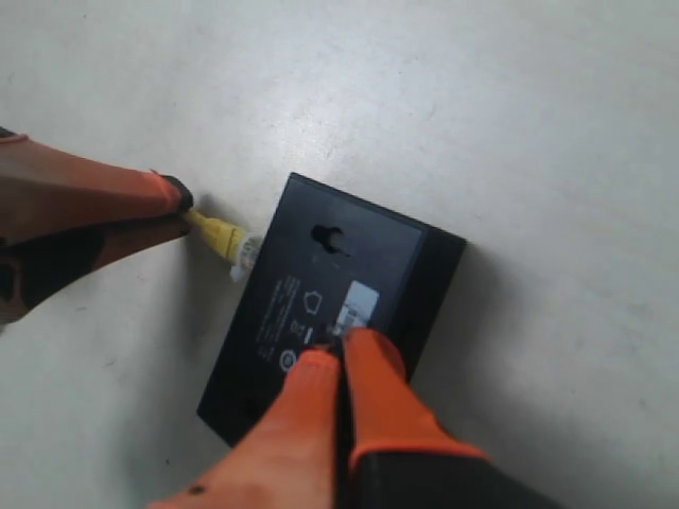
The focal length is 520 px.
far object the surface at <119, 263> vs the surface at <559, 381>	the surface at <119, 263>
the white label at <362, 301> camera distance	12.9 centimeters
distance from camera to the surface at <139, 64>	27.2 centimeters
